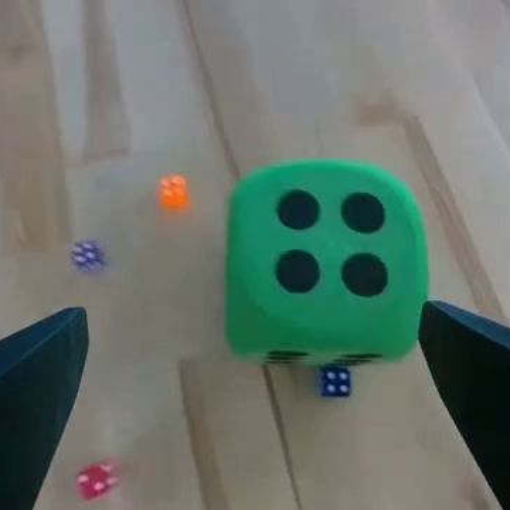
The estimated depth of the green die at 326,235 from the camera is 17.8 centimetres.
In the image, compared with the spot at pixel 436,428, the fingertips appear higher.
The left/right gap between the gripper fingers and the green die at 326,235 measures 3.0 centimetres to the right.
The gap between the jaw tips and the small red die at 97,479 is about 15.5 centimetres.
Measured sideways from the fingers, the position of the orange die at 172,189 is 3.9 centimetres to the left.
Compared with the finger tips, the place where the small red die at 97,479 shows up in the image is lower.
